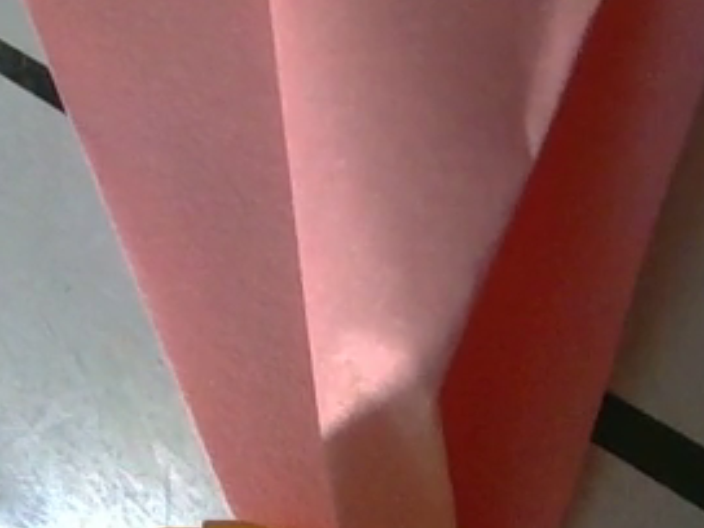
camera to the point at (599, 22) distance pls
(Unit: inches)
2.5
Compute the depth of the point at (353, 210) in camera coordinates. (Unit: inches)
3.0
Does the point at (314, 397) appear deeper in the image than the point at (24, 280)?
No.
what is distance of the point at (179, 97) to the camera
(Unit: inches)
3.6
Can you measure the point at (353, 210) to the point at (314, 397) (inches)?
0.8
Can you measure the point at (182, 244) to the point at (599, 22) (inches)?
1.8
